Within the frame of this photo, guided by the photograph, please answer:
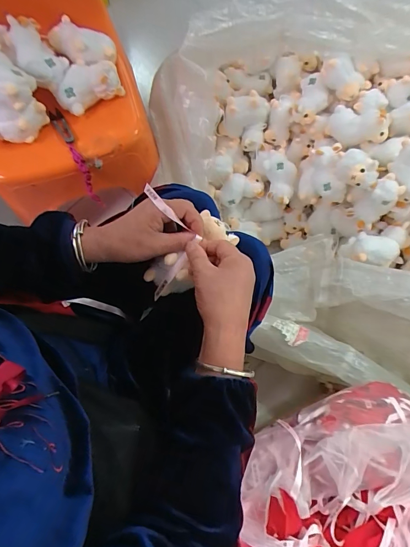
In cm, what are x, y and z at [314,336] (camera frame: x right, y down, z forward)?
(21.8, 12.6, 70.4)

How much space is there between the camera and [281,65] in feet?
2.863

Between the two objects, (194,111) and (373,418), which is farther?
(194,111)

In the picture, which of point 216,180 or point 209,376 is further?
point 216,180

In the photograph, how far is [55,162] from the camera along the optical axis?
0.643m

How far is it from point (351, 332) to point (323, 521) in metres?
0.400

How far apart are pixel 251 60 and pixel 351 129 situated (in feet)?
0.904

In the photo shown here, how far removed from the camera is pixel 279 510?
0.488 meters

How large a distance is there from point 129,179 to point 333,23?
517 mm

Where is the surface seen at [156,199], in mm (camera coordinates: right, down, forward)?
(-58, -89, 423)

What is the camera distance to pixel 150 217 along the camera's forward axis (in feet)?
1.353

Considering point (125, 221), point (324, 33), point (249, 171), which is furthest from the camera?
point (249, 171)

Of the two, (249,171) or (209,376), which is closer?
(209,376)

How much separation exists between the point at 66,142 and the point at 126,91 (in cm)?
15.4

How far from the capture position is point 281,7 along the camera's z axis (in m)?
0.702

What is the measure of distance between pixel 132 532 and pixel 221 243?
0.986 feet

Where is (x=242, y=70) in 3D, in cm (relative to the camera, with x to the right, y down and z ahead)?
(9.1, -48.9, 85.3)

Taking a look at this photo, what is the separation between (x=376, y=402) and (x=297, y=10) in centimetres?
76.3

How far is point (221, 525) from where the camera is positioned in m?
0.327

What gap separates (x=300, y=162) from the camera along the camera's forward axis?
881 mm

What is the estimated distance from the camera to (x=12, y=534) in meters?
0.227

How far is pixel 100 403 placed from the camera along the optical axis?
41.5 cm

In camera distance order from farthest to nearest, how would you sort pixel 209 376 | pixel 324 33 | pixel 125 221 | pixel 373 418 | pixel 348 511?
pixel 324 33 → pixel 373 418 → pixel 348 511 → pixel 125 221 → pixel 209 376
